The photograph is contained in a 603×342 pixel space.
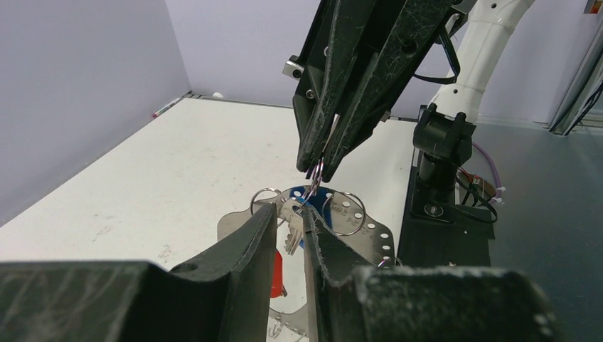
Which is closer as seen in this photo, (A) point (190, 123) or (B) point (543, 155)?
(B) point (543, 155)

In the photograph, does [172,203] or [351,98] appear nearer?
[351,98]

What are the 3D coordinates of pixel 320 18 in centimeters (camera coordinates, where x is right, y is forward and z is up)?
(1.3, 19.0, 9.6)

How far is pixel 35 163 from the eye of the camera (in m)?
0.65

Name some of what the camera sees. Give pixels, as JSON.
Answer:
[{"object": "keyring", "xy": [375, 239]}, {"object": "blue key", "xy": [293, 229]}, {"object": "red key", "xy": [276, 273]}]

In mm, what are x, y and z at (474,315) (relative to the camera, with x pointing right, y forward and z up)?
(17, 30, -14)

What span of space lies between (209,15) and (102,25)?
271 mm

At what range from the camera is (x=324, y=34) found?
0.18m

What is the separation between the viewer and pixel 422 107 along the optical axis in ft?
2.60

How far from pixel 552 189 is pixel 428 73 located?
1.182ft

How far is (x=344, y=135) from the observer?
155 millimetres

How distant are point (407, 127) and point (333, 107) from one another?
632mm

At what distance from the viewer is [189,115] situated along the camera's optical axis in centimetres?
87.9

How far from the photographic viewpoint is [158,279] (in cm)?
3.5

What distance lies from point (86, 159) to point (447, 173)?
2.678 feet

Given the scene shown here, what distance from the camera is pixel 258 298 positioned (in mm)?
90

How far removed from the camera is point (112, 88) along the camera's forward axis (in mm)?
783

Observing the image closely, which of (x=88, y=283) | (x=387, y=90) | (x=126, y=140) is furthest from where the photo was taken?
(x=126, y=140)
